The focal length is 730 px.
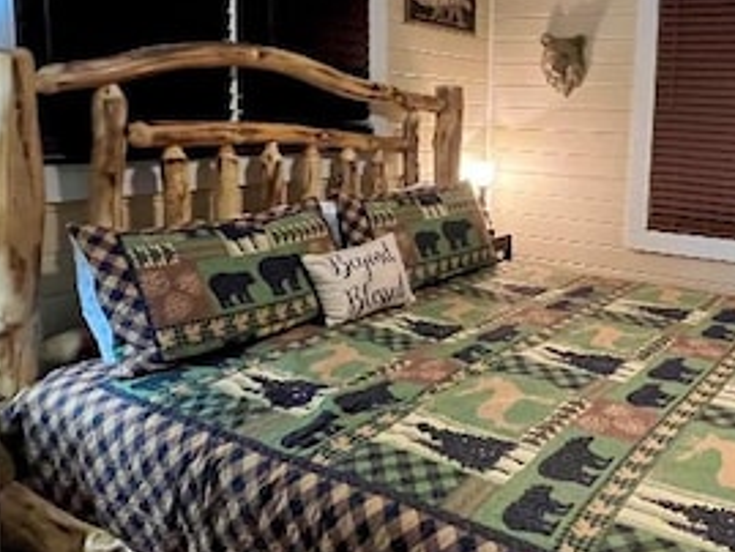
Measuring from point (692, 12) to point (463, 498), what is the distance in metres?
2.93

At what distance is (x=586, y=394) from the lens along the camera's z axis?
1821 mm

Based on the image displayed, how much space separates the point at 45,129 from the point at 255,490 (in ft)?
4.69

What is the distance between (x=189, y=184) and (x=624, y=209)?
7.24 feet

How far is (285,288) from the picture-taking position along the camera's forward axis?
2.45 m

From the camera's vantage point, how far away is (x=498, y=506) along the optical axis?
1379 millimetres

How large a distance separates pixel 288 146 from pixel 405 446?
68.1 inches

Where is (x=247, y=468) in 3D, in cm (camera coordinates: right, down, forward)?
(-22, 39, 170)

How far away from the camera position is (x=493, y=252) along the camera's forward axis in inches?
128

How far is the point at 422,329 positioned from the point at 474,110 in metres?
2.04

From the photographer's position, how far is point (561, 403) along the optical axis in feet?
5.85

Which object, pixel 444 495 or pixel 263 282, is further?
pixel 263 282

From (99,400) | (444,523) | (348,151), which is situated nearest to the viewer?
(444,523)

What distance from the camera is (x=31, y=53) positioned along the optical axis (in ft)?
7.66

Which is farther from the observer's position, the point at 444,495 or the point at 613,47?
the point at 613,47

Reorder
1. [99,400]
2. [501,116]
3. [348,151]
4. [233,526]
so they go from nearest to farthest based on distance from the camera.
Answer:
[233,526], [99,400], [348,151], [501,116]

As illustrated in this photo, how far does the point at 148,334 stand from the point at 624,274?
252 centimetres

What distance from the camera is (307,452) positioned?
1674mm

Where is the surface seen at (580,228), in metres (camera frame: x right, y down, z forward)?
(1.21, -0.27, 3.93)

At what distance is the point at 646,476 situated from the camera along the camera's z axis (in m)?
1.41

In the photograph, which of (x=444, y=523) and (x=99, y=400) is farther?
(x=99, y=400)

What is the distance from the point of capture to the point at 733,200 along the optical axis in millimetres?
3314

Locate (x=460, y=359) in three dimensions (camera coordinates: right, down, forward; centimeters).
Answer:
(29, 23, 213)
